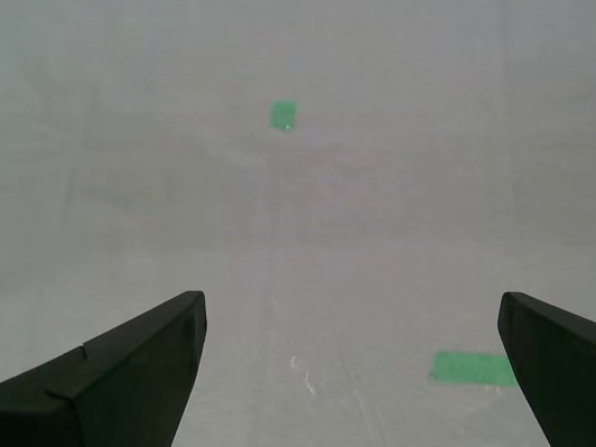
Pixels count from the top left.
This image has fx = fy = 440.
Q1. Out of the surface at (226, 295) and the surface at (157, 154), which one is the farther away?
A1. The surface at (157, 154), by depth.

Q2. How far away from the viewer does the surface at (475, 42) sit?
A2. About 352 millimetres.

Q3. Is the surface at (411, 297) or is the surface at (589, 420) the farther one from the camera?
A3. I'd go with the surface at (411, 297).

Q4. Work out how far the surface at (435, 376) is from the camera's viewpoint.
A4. Its depth is about 270 millimetres.

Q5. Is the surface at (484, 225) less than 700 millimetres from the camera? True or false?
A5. True.

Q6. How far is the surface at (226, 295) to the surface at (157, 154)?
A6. ~130 millimetres

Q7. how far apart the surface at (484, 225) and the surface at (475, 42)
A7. That's roughly 158 millimetres.

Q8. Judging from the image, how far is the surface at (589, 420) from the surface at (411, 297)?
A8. About 218 millimetres, straight-line.

